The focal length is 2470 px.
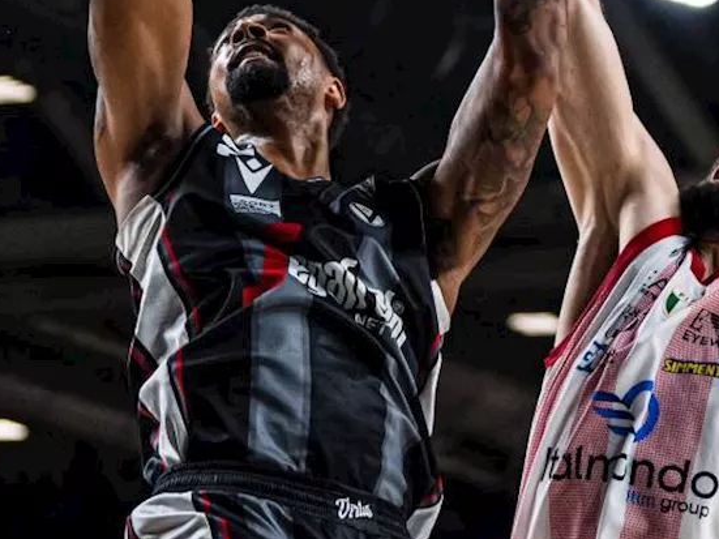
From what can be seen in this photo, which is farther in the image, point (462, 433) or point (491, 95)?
point (462, 433)

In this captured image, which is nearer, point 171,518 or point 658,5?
point 171,518

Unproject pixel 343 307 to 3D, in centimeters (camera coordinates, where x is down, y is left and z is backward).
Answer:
(6, 3, -421)

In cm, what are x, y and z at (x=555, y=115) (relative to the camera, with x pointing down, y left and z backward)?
(-31, -39, -496)

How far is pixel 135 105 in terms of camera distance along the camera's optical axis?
432 centimetres

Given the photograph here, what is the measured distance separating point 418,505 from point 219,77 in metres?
0.87

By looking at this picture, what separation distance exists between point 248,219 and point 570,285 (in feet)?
3.12

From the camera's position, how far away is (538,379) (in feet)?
70.6

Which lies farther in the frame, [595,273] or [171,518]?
[595,273]

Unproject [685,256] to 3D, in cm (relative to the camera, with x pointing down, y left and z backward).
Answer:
(-2, -62, -471)

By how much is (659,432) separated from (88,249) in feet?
33.8

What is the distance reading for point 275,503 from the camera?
3994mm

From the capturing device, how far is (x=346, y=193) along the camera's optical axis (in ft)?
14.5

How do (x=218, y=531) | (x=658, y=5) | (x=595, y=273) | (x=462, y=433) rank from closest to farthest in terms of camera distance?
(x=218, y=531) → (x=595, y=273) → (x=658, y=5) → (x=462, y=433)

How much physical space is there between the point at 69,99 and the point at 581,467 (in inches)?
428

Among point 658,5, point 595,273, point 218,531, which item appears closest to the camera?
point 218,531

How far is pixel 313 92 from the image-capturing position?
4513mm

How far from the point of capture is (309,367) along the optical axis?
4108 mm

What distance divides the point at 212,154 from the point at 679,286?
37.5 inches

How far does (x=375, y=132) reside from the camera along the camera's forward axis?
1523cm

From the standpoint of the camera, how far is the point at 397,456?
4167 millimetres

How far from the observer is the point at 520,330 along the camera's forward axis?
64.6ft

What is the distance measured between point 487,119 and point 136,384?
826 millimetres
